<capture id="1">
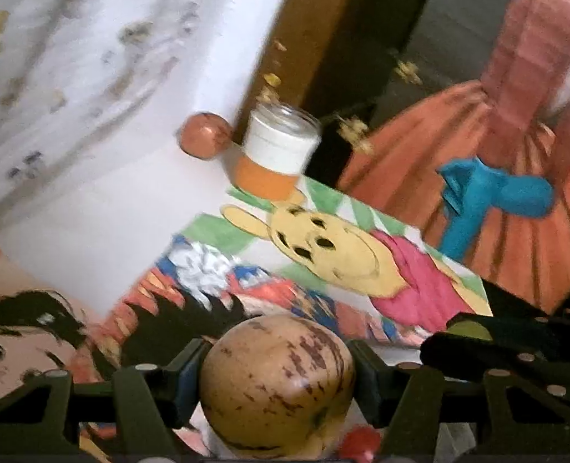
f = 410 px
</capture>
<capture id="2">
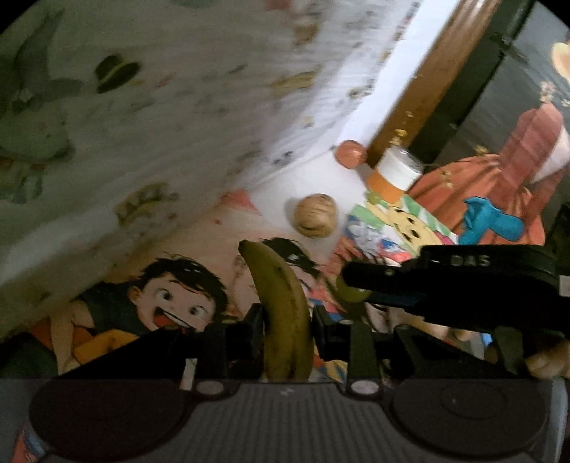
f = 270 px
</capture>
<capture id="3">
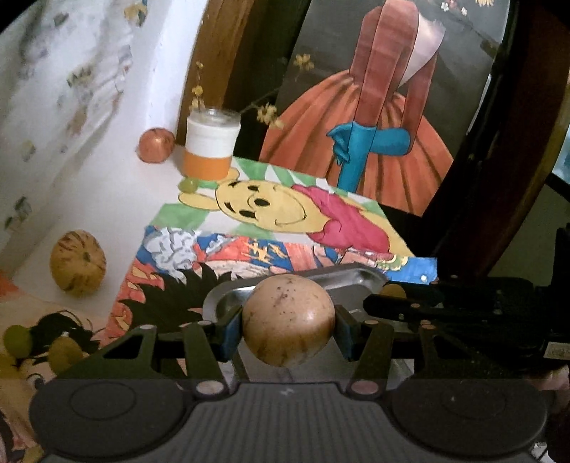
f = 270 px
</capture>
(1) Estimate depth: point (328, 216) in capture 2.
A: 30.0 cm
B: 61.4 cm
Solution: A
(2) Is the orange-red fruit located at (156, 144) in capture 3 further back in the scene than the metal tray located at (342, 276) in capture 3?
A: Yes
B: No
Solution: A
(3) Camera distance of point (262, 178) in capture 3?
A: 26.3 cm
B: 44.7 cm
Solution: B
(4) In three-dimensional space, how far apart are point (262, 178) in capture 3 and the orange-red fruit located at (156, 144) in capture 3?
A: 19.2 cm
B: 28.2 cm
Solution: A
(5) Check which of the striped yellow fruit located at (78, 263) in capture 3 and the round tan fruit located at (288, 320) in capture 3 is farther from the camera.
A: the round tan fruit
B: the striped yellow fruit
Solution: B
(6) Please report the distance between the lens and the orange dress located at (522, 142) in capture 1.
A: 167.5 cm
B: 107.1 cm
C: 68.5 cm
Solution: C
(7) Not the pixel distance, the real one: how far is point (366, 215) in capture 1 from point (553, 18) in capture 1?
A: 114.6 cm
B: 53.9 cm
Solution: B
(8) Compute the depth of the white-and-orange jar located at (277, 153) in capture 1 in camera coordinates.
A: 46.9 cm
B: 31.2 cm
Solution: A
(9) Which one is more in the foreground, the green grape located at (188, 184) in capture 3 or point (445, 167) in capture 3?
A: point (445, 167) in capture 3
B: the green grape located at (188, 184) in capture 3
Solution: B
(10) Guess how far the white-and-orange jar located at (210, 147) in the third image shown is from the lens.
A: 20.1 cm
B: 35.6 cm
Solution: B
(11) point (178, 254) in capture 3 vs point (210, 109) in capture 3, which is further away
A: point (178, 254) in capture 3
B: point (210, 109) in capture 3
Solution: B
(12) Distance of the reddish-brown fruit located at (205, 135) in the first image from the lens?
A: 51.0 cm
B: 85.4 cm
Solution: A
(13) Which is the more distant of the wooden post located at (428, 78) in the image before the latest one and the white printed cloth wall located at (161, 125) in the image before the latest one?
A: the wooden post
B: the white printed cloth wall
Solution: A
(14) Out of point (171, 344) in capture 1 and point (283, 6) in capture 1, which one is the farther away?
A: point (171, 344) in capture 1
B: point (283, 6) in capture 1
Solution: B
